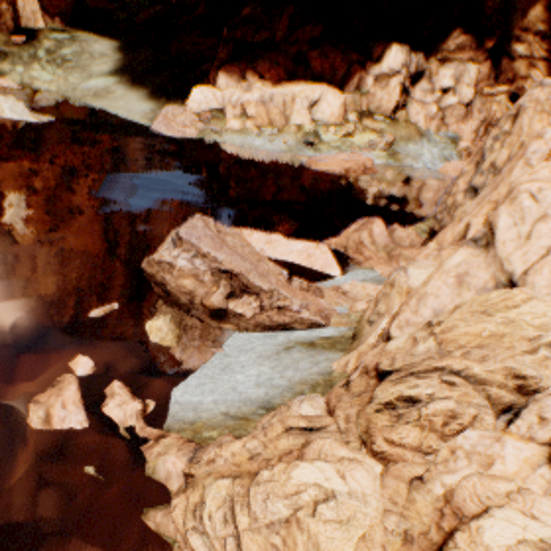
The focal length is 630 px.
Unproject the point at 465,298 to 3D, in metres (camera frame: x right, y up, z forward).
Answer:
(2.77, -0.44, 10.05)

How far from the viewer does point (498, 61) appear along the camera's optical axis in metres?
52.4

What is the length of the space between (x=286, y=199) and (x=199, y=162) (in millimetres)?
7133

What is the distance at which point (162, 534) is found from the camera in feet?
29.9

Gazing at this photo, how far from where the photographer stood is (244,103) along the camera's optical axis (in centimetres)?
4516

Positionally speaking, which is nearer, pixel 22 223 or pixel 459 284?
pixel 459 284

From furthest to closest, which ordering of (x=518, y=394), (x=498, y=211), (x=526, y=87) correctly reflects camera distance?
(x=526, y=87) > (x=498, y=211) > (x=518, y=394)

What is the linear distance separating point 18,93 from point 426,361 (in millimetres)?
47593

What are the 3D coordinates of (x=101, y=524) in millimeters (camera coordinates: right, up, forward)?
(-2725, -3886, 9074)

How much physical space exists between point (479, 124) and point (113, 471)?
45.3m

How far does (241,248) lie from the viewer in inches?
718

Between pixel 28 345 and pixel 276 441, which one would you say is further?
pixel 28 345

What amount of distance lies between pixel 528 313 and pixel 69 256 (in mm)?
14490

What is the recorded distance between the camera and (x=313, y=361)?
1445 cm

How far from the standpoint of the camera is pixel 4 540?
27.2 feet

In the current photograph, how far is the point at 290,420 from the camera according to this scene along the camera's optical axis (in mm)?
9186

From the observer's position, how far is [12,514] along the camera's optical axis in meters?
8.83

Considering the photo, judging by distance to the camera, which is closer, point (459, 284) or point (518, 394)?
point (518, 394)

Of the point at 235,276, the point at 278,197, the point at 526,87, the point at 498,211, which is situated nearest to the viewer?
the point at 498,211

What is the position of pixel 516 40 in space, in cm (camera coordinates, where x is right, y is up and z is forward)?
(1608, 1537, 5091)

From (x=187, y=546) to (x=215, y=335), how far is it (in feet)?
28.0

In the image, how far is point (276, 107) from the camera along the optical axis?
45.1 metres

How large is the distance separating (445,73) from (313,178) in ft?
58.3
